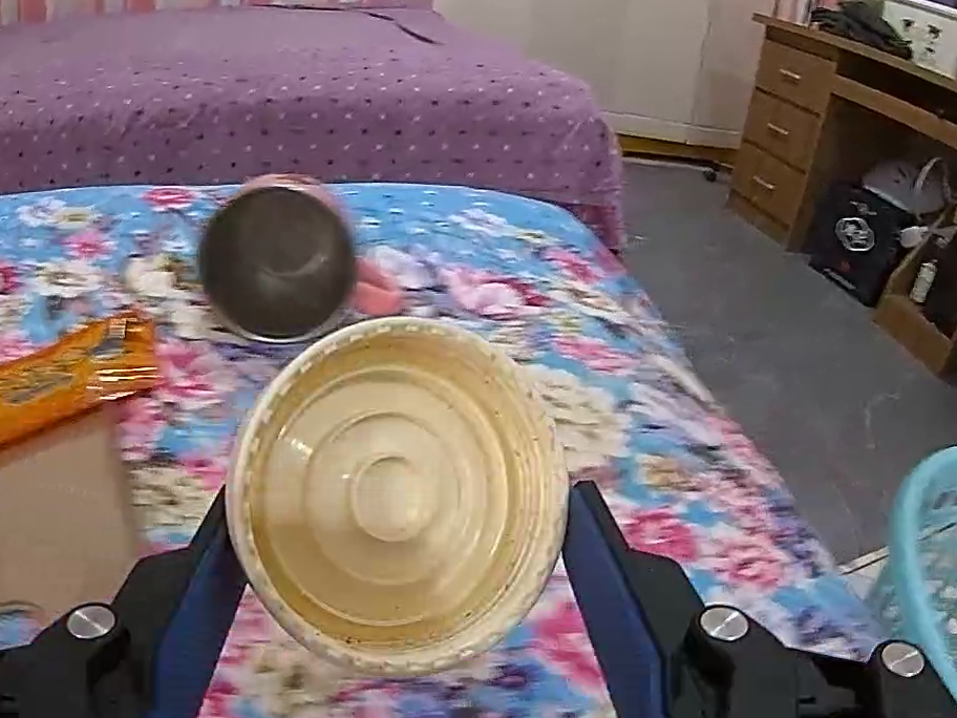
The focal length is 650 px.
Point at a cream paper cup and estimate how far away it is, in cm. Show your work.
Location: (398, 490)
Opposite edges: (294, 359), (505, 633)
Size in the image = sqrt((505 - 294)**2 + (633 - 359)**2) = 346 px
Actual size ~ 5.6 cm
Distance from the camera = focal length * actual size / size in the image = 650 * 5.6 / 346 = 10.5 cm
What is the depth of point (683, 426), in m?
0.264
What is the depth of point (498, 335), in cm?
31.6
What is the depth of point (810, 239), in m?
1.795
